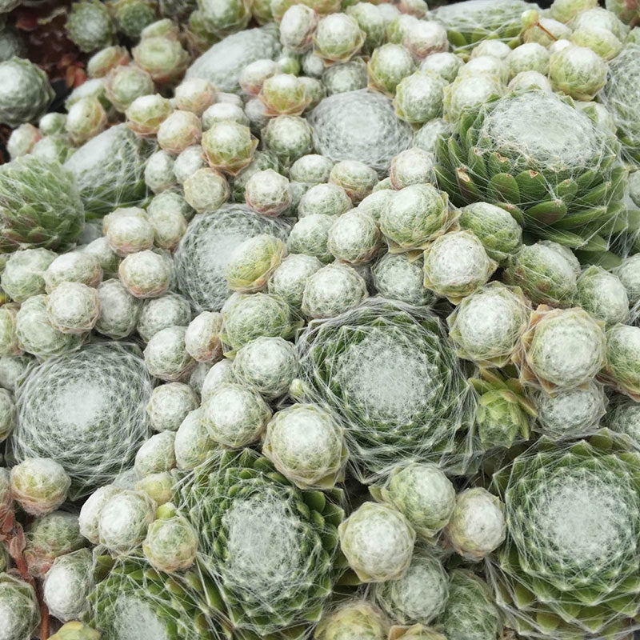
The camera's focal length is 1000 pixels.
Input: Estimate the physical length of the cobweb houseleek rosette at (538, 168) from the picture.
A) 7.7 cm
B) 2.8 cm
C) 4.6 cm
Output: C
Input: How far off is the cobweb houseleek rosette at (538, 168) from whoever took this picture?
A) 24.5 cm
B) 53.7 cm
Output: A
